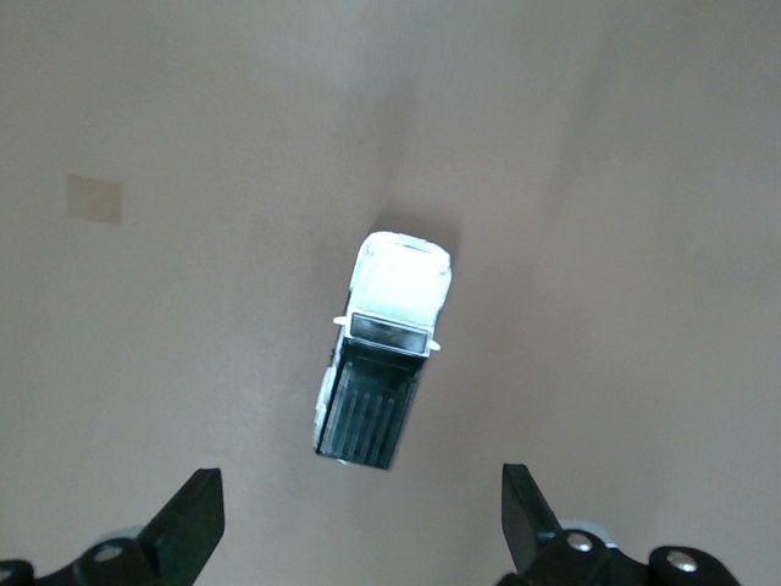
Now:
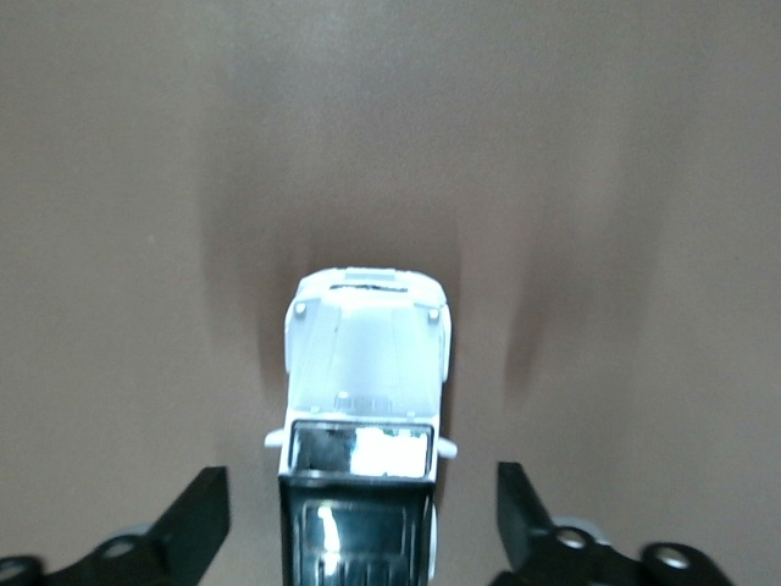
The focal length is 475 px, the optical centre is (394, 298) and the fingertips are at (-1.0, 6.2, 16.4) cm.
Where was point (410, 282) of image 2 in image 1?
[433, 249]
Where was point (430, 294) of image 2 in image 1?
[443, 258]
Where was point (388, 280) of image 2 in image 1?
[421, 245]
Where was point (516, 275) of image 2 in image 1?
[492, 261]
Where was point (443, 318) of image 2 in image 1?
[447, 273]
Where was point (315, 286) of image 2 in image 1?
[379, 239]
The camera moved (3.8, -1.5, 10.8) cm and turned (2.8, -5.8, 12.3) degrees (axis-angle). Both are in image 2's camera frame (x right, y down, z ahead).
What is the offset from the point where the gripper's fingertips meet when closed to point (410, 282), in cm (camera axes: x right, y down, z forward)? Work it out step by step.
In image 1: (433, 249)
Lens distortion: small
With the camera's turn undone = (433, 249) rotated by (-2.8, 5.8, -12.3) degrees = (472, 259)
Parallax in x = 472 - 410 = 62 px
Pixels from centre = 472 - 394 = 78 px
Depth = (focal length * move right - pixels from centre * move ahead) / parallax = (475 * 3.8 - 78 * 10.8) / 62 = (1805 - 842.4) / 62 = 962.6 / 62 = 15.5 cm
Right of the camera = (x - centre x) * depth / focal length = (410 - 394) * 15.5 / 475 = 0.5 cm
Down from the camera = (y - centre y) * depth / focal length = (282 - 298) * 15.5 / 475 = -0.5 cm
Offset = (right, down, depth) - fingertips = (0.5, -0.5, 15.5) - (-1.0, 6.2, 16.4) = (1.5, -6.7, -0.9) cm
Between the fingers? no
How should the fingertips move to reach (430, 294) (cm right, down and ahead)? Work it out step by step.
In image 1: (443, 258)
Lens distortion: small
With the camera's turn undone = (443, 258) rotated by (-2.8, 5.8, -12.3) degrees = (484, 266)
Parallax in x = 484 - 430 = 54 px
Pixels from centre = 484 - 394 = 90 px
Depth = (focal length * move right - pixels from centre * move ahead) / parallax = (475 * 3.8 - 90 * 10.8) / 54 = (1805 - 972) / 54 = 833 / 54 = 15.4 cm
Right of the camera = (x - centre x) * depth / focal length = (430 - 394) * 15.4 / 475 = 1.2 cm
Down from the camera = (y - centre y) * depth / focal length = (294 - 298) * 15.4 / 475 = -0.1 cm
Offset = (right, down, depth) - fingertips = (1.2, -0.1, 15.4) - (-1.0, 6.2, 16.4) = (2.2, -6.3, -1.0) cm
Between the fingers? no
